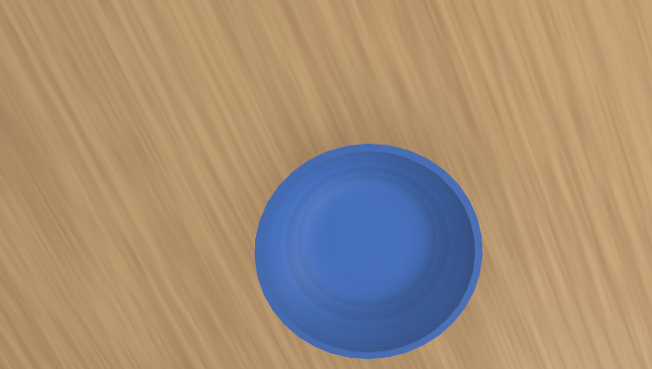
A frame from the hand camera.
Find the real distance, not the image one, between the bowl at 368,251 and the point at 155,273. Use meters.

0.096 meters.

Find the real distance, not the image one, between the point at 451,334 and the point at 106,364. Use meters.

0.160 meters.

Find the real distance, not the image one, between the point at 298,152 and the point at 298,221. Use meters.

0.029 meters.

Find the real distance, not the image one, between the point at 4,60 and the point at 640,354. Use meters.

0.305 meters.

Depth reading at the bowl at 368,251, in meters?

0.245 meters.

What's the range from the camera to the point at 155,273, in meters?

0.255 meters.

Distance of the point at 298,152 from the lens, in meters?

0.240 meters.

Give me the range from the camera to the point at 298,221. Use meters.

0.239 meters.

